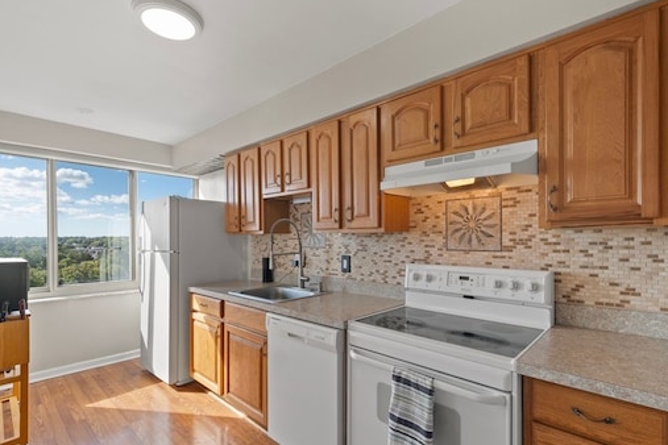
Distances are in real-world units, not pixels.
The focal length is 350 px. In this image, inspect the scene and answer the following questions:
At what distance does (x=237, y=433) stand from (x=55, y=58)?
2687 millimetres

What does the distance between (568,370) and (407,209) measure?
1316 millimetres

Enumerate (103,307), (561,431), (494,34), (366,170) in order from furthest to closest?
1. (103,307)
2. (366,170)
3. (494,34)
4. (561,431)

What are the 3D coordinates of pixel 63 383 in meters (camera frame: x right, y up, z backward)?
(-2.46, -1.48, -3.08)

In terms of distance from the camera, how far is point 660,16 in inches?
50.8

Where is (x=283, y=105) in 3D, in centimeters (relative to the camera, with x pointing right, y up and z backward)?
(-38, 88, -271)

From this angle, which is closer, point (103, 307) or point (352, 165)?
point (352, 165)

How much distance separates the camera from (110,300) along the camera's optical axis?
365 cm

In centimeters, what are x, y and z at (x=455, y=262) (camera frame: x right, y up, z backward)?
(71, -24, -204)

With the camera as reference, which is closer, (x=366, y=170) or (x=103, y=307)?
(x=366, y=170)

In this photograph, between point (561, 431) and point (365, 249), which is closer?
point (561, 431)

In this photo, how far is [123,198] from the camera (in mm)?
3920

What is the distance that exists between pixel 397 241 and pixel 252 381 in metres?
1.38

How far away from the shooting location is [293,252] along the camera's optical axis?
311cm

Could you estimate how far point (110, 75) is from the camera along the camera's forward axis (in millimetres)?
2444

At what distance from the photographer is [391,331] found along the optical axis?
1572 millimetres

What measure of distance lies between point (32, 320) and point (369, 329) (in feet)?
11.0

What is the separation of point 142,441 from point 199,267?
146cm

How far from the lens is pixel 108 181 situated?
12.6ft

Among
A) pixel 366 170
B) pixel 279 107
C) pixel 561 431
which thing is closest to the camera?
pixel 561 431

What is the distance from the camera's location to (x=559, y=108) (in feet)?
4.80

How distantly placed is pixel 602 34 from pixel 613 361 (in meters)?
1.22

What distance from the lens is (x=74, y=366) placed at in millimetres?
3343
